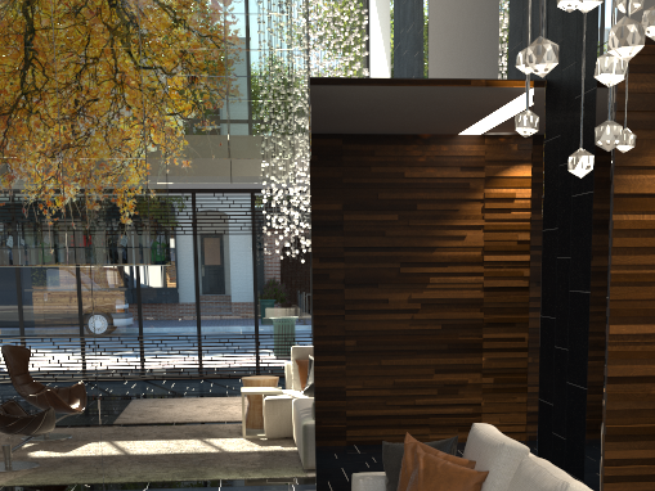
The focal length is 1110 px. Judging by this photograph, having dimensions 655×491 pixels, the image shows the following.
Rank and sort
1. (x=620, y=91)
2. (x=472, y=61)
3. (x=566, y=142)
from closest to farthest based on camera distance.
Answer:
1. (x=620, y=91)
2. (x=566, y=142)
3. (x=472, y=61)

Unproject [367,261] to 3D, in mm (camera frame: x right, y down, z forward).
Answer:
(363, 155, 10328)

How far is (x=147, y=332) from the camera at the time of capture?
7284 millimetres

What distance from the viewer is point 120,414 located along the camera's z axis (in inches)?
286

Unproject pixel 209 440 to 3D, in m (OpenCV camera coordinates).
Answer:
(-0.79, 1.27, 7.30)

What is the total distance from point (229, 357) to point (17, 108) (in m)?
2.00

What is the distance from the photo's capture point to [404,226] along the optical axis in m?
10.4

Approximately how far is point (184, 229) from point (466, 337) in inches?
154

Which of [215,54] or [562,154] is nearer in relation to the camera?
[215,54]

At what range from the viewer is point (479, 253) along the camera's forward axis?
10437 millimetres

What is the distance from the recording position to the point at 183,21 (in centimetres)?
643

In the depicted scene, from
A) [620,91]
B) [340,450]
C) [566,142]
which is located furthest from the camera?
[340,450]

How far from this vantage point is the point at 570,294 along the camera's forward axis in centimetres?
682

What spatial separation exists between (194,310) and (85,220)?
1.19 meters

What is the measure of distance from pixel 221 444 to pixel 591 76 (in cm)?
320

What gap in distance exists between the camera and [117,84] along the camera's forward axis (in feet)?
21.0

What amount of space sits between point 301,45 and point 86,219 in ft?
4.95

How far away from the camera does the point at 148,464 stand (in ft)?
23.8

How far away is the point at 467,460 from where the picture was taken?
200 inches

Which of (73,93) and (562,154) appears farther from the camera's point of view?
(562,154)

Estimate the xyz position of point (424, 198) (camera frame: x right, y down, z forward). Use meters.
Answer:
(0.88, -0.40, 10.39)

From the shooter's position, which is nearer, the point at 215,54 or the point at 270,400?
the point at 215,54

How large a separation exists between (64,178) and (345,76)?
1995mm
